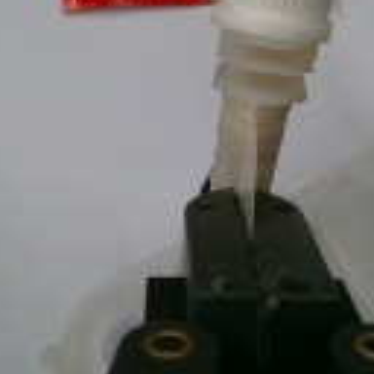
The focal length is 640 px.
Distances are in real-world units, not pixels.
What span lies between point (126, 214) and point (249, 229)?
22.6 cm

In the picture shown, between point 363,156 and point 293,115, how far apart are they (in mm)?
44

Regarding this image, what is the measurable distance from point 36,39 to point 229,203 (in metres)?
0.274

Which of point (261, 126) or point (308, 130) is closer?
point (261, 126)

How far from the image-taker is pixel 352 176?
34.0 cm

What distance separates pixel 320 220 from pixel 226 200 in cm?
21.3

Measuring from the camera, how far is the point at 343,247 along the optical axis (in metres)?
0.325

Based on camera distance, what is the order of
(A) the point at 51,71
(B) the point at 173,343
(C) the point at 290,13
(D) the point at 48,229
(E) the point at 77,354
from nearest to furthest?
(B) the point at 173,343
(C) the point at 290,13
(E) the point at 77,354
(D) the point at 48,229
(A) the point at 51,71

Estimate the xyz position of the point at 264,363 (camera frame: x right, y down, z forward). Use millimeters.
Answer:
(10, 23, 81)

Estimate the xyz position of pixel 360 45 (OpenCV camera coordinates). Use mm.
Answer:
(100, -81, 368)

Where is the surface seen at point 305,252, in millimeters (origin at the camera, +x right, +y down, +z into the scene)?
(17, 10, 93)

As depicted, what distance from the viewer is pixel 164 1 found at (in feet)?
1.211

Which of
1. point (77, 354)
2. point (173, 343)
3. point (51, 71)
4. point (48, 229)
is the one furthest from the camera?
point (51, 71)

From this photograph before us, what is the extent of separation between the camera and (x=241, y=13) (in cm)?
10.4

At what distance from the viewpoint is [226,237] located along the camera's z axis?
3.89 inches

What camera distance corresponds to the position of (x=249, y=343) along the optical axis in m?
0.082

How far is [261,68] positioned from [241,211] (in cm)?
2.7

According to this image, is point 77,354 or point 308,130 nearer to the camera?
point 77,354

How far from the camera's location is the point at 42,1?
37.4cm

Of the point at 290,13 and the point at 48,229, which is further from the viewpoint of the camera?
the point at 48,229

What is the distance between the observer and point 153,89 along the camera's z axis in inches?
13.99

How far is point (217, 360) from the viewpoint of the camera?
0.071m

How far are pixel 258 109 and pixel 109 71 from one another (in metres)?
0.255
